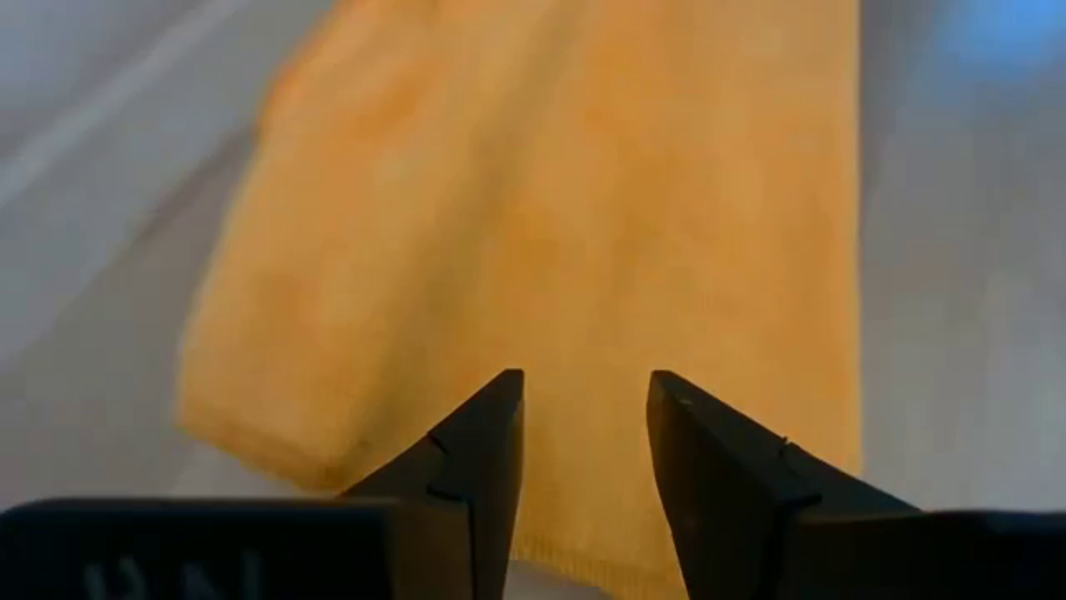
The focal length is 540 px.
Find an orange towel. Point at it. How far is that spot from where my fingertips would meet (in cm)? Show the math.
Where the fingertips would meet: pixel (587, 399), depth ~ 11.0 cm
Orange towel: pixel (550, 192), depth ~ 16.4 cm
Ahead = object depth - fingertip depth = 16.4 - 11.0 = 5.4 cm
Right of the fingertips ~ -0.6 cm
Down from the fingertips ~ -5.3 cm
Straight-line distance = sqrt(ahead**2 + right**2 + down**2) = sqrt(5.4**2 + (-0.6)**2 + (-5.3)**2) = 7.6 cm
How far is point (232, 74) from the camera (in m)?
0.164
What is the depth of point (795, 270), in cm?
16.6
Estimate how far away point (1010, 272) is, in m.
0.183
